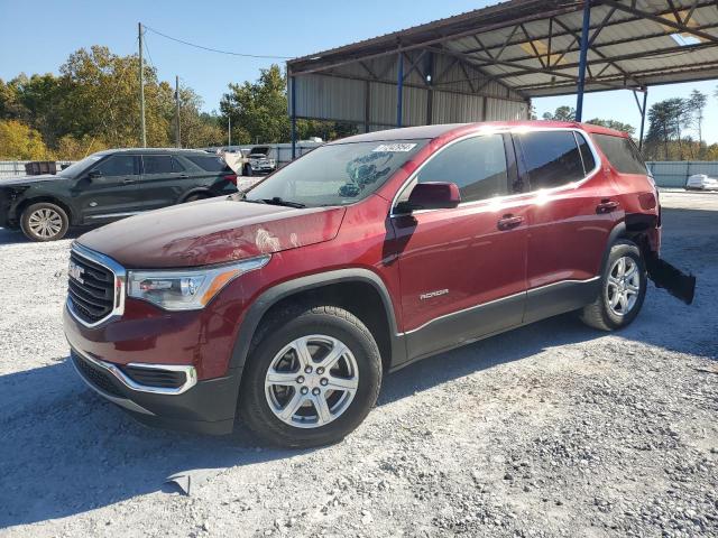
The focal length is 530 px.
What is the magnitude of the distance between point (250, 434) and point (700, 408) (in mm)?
2736

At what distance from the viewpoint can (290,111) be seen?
21.9 metres

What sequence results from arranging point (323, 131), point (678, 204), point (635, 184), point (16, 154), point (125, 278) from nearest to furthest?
point (125, 278) < point (635, 184) < point (678, 204) < point (16, 154) < point (323, 131)

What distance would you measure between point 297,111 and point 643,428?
21.0m

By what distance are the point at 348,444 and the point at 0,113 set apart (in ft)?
225

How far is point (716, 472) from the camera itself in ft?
8.48

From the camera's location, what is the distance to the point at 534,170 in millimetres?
3871

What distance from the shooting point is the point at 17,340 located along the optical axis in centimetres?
444

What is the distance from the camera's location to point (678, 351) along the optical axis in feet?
13.7

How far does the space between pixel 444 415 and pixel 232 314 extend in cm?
148

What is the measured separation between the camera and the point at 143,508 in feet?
7.86

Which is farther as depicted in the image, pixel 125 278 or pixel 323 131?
pixel 323 131

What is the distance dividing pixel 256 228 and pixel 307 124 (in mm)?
63495

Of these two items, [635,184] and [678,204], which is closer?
[635,184]

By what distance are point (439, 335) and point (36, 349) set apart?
3.26 metres

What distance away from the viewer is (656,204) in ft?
16.0

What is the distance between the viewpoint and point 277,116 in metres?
61.1

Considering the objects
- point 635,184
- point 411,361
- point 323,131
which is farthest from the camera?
point 323,131

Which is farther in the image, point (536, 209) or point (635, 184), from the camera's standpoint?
point (635, 184)

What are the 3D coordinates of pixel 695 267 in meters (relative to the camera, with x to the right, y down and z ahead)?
(4.69, -0.02, 7.35)

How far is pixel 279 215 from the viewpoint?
9.49 feet

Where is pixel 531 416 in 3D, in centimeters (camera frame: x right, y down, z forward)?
(104, 89, 318)

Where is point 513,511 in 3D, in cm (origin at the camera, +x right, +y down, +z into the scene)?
(68, 107, 232)
